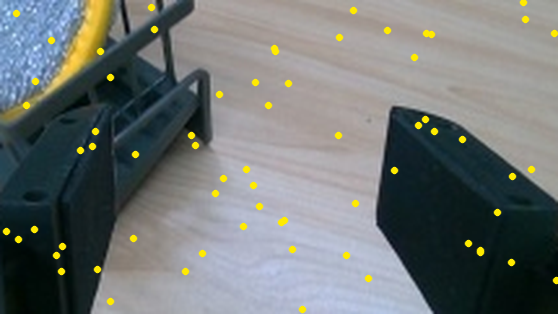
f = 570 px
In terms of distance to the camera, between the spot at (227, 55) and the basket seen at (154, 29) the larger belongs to the spot at (227, 55).
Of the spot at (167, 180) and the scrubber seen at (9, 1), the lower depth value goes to the scrubber seen at (9, 1).
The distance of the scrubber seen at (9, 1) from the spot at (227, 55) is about 14.6 cm.
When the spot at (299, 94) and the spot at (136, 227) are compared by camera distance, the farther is the spot at (299, 94).
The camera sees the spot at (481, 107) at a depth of 32.0 cm.
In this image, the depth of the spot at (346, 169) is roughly 29.3 cm.
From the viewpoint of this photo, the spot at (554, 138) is 31.1 cm away.
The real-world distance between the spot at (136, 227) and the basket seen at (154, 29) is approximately 10.6 cm.
